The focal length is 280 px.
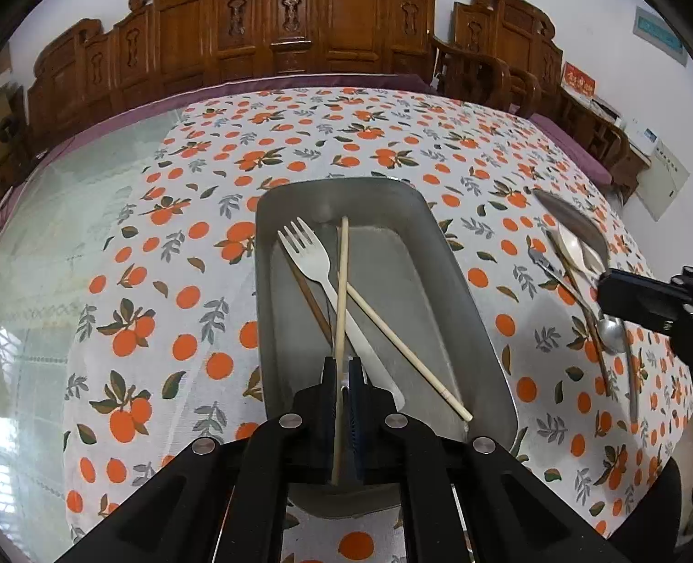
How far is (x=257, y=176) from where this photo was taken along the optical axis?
0.290 metres

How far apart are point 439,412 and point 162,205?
33.4 cm

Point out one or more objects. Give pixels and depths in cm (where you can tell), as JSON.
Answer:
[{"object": "glass-topped bench", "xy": [69, 222]}, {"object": "cream plastic fork", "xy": [318, 268], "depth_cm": 20.8}, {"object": "metal spoon", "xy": [612, 335]}, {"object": "white plastic spoon", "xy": [573, 250], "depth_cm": 25.3}, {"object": "pale wooden chopstick", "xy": [341, 277], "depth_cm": 20.7}, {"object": "darker brown chopstick", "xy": [309, 300], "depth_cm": 20.3}]

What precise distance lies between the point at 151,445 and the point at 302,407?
0.466 feet

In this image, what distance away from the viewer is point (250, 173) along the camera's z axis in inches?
11.55

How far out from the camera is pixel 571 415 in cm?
16.2

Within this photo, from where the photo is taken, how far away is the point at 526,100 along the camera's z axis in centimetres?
60.1

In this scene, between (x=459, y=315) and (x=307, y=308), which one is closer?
(x=459, y=315)

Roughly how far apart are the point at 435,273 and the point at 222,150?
312 mm

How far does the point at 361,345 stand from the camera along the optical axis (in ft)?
0.582

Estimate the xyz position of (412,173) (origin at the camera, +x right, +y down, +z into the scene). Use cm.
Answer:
(7.8, -12.9, 31.3)

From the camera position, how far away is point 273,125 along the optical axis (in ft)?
1.213

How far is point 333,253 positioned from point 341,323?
0.209 feet

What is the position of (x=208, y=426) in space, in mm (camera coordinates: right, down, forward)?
(-89, 92, 148)

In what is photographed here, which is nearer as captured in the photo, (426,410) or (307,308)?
(426,410)

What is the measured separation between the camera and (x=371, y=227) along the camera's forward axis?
0.247 metres

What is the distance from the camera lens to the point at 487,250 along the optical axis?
25.3cm

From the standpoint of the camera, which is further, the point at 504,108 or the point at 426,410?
the point at 504,108
